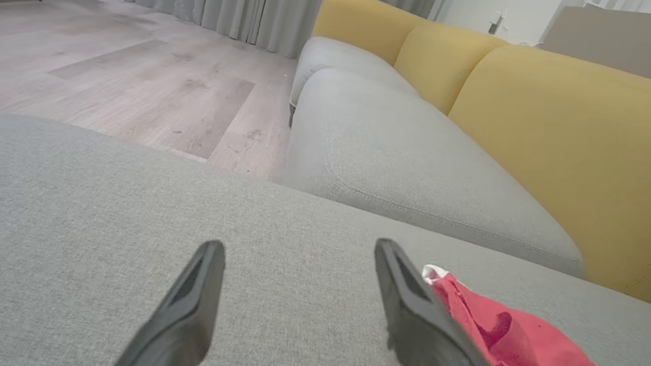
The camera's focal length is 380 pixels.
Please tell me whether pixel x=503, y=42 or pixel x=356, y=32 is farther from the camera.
pixel x=356, y=32
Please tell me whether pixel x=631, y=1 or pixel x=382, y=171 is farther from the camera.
pixel x=631, y=1
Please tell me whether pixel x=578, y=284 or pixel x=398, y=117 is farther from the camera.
pixel x=398, y=117
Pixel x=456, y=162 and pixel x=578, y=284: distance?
39.4 cm
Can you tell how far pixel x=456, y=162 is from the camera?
85.9 cm
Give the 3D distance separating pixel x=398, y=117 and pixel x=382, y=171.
41.9 cm
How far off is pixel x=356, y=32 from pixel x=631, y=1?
154.5 cm
